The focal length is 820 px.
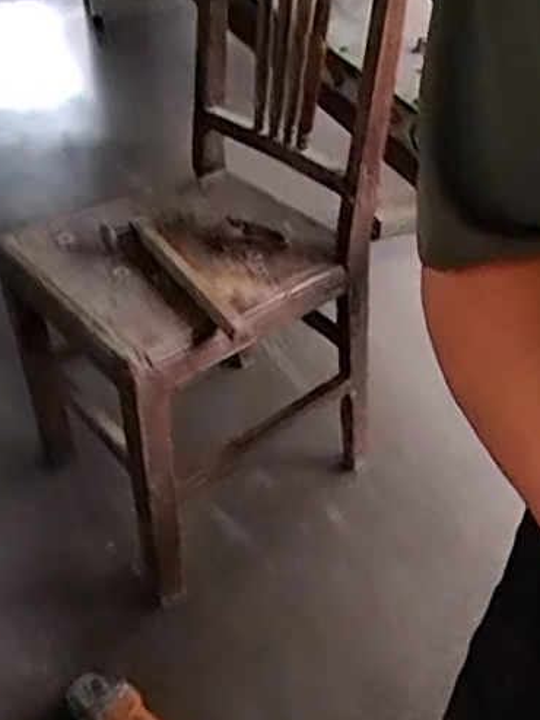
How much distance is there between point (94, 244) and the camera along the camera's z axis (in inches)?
46.97

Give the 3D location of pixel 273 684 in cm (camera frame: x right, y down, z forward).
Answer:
(0.5, 44.7, 113.8)

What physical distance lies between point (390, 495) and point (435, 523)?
0.274 ft

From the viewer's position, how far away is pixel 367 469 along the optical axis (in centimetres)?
136.1

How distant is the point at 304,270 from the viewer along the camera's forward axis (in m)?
1.101

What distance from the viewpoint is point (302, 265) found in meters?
1.109

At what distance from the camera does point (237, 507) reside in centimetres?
129.6

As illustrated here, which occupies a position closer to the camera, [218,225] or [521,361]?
[521,361]

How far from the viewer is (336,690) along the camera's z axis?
113.6 centimetres

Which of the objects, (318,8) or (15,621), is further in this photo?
(15,621)

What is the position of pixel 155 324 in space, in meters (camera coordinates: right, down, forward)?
(-0.141, -0.043, 1.004)

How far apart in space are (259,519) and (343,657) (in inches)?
9.64

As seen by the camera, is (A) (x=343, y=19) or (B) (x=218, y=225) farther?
(A) (x=343, y=19)

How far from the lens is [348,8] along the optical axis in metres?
1.320

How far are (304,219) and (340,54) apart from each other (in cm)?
32.2

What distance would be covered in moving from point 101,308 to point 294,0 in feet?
1.535

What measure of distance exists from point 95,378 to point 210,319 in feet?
1.315

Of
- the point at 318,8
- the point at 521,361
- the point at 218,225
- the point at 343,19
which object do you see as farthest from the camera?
the point at 343,19

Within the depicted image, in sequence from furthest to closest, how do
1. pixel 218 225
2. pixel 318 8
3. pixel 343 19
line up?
pixel 343 19 → pixel 218 225 → pixel 318 8

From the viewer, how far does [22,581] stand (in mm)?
1199

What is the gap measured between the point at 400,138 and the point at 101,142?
1.522 meters

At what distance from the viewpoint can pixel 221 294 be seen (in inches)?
40.70

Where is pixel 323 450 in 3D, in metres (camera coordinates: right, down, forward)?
(0.091, 0.154, 1.401)
